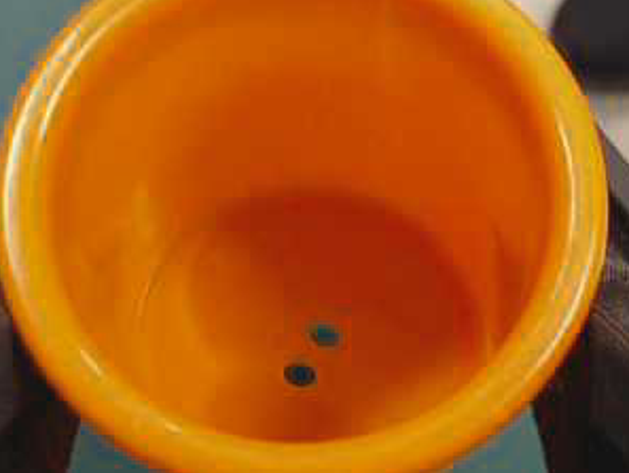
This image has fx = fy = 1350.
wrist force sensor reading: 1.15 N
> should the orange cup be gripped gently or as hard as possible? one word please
gently
> need distance pixel 293,463 to the cup at 301,217
Use cm. Number only.
5.7
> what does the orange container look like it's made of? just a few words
glossy plastic or glazed ceramic
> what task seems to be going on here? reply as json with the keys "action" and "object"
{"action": "hold or grasp", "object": "orange cup"}
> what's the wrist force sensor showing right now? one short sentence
the wrist force sensor reads 1.15 N.
